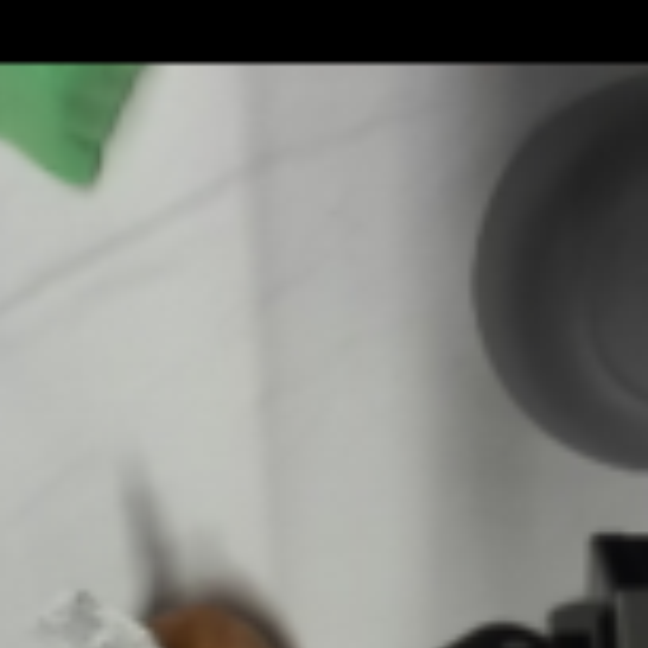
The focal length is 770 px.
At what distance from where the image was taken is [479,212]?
13.84 inches

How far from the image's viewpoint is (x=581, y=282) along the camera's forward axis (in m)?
0.288

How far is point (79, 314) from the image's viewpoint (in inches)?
15.79

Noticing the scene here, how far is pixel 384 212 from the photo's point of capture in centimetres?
36.1

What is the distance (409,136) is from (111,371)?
18.1cm

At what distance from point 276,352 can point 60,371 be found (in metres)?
0.107

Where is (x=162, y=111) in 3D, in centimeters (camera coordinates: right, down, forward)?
(-6.7, -8.9, 37.8)

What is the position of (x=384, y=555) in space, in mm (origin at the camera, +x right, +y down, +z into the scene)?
(29, 118, 383)

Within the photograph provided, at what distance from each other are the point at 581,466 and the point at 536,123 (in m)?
0.157

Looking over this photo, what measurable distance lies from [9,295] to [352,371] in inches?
6.48

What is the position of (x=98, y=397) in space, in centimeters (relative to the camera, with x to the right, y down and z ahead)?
(-10.8, 3.8, 40.5)

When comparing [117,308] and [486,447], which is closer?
[486,447]

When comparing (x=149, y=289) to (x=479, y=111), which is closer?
(x=479, y=111)

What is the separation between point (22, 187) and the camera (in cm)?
39.8

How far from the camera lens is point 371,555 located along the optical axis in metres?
0.385

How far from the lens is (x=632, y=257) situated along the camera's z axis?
28.1 cm

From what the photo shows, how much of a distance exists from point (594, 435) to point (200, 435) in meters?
0.195

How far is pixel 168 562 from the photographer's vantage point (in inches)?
16.18

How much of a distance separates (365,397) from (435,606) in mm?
117

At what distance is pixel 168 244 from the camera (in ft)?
1.267

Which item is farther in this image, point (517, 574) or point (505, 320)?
point (517, 574)

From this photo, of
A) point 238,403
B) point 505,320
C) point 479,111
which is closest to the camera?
point 505,320

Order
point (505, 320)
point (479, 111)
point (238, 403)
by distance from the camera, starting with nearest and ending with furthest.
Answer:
1. point (505, 320)
2. point (479, 111)
3. point (238, 403)
